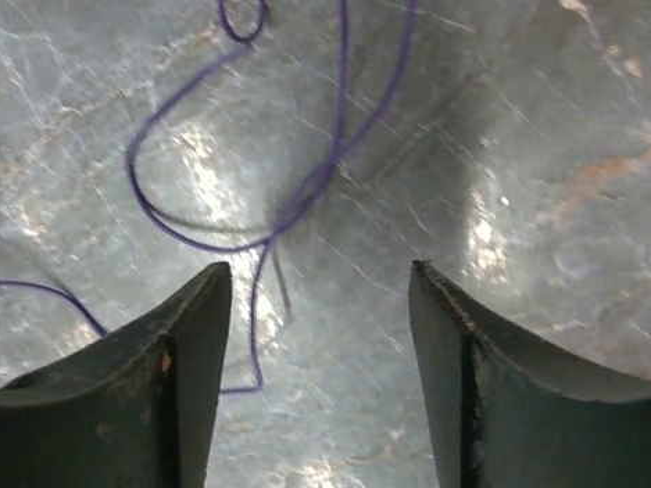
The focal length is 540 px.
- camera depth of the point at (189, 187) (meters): 0.17
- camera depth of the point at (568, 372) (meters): 0.08
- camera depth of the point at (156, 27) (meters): 0.16
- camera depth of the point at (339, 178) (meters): 0.17
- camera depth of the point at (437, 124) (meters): 0.16
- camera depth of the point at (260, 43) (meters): 0.15
